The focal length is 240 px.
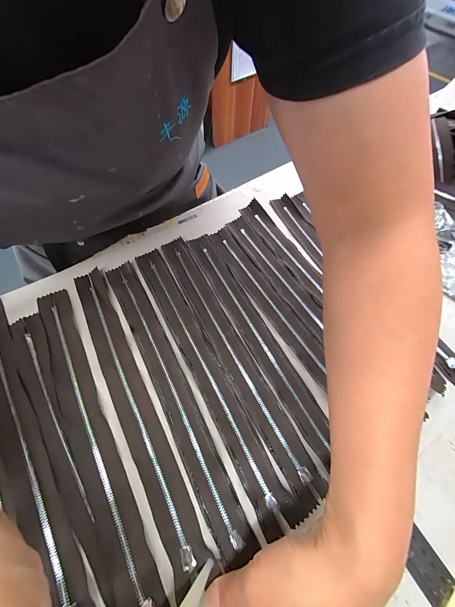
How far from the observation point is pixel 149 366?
254 mm

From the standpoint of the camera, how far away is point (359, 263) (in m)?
0.160

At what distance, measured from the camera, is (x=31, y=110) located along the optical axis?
127 millimetres

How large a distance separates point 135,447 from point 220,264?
21.9 centimetres

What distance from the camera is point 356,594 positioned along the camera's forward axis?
119mm

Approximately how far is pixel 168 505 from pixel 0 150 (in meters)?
0.292

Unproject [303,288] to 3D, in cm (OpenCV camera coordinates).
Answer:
(9.7, -1.9, 30.7)

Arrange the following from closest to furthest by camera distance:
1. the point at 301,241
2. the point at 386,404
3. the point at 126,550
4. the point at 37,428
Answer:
the point at 386,404
the point at 126,550
the point at 37,428
the point at 301,241

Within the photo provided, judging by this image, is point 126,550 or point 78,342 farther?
point 78,342

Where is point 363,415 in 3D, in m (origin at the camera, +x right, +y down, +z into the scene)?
(0.082, 0.067, 0.144)

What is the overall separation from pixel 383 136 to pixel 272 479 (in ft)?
0.893

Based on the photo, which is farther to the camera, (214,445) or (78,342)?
(78,342)

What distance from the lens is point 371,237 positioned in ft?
0.509

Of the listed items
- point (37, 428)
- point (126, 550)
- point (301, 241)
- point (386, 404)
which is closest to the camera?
point (386, 404)

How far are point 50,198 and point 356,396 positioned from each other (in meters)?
0.271

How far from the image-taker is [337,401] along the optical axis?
16.5 cm

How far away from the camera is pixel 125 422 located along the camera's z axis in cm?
22.8

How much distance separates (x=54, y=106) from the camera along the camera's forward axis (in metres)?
0.131

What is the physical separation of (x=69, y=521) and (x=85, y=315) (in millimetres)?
182

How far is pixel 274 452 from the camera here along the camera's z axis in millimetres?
228

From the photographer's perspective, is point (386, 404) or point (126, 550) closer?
point (386, 404)

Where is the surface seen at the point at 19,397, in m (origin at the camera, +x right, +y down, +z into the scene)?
(-0.199, 0.090, 0.231)

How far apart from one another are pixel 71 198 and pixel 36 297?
0.454 ft
